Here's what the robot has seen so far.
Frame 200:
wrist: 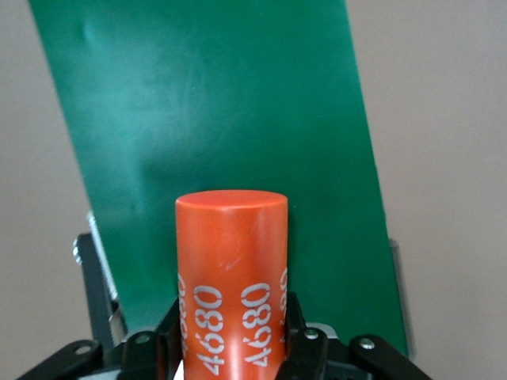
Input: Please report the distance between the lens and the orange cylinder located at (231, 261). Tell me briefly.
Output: Roughly 10.7 centimeters.
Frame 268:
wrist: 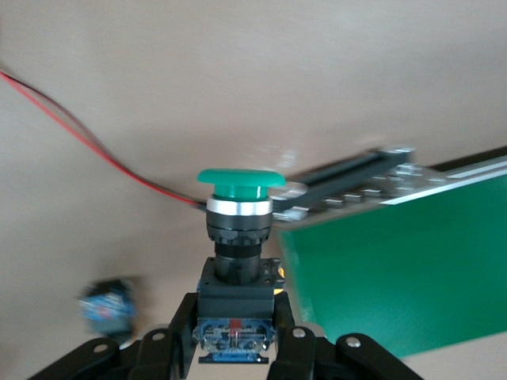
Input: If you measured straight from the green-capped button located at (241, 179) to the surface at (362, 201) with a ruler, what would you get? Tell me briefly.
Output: Approximately 13.3 centimeters.
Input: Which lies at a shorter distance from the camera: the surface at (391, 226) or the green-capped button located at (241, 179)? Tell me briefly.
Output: The green-capped button located at (241, 179) sits closer.
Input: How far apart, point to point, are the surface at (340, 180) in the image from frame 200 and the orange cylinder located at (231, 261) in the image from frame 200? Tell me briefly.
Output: 8.5 centimeters
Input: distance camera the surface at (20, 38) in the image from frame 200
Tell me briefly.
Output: It's about 20.2 centimeters away.
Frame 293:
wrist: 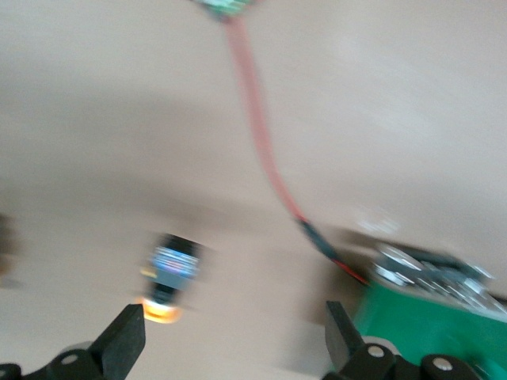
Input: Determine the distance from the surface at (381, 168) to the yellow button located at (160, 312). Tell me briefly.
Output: That's roughly 25.4 centimeters.
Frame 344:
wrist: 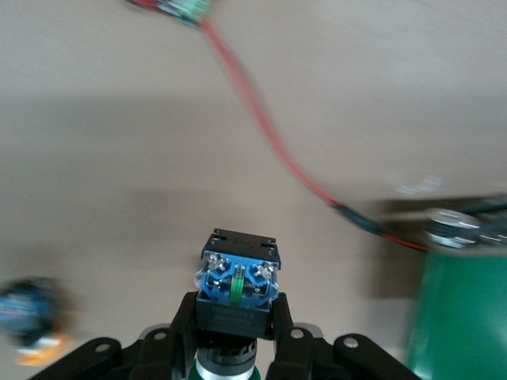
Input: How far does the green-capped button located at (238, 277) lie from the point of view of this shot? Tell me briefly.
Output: About 13.6 centimeters from the camera.
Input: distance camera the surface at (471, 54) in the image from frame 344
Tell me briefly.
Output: I'd estimate 24.5 centimeters.
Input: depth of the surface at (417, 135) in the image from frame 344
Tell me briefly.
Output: Its depth is about 26.7 centimeters.
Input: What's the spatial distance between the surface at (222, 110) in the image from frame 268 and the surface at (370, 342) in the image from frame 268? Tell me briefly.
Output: It comes to 20.2 centimeters.
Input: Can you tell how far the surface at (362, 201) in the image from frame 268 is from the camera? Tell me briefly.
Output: Around 22.4 centimeters.
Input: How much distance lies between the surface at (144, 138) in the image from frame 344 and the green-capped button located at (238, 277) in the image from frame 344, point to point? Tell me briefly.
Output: About 16.9 centimeters apart.
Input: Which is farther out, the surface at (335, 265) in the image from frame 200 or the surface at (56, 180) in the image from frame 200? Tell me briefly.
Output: the surface at (56, 180) in the image from frame 200
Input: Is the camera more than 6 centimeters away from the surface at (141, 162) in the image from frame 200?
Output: yep
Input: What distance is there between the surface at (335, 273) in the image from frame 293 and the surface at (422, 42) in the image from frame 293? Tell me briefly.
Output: Close to 23.1 centimeters.
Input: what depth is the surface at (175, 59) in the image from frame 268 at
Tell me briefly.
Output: I'd estimate 24.0 centimeters.
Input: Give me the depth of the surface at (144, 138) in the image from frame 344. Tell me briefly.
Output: Approximately 25.6 centimeters.
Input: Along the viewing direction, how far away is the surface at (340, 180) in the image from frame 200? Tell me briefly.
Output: I'd say 16.5 centimeters.
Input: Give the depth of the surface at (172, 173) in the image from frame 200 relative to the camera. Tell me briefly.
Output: 15.5 centimeters.
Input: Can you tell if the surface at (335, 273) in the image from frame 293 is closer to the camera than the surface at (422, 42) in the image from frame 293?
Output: nope
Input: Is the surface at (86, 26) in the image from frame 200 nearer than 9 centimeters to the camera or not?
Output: nope
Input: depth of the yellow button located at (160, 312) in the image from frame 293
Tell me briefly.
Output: 29.6 centimeters, roughly.
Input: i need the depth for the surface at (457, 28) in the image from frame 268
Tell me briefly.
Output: The depth is 24.9 centimeters.
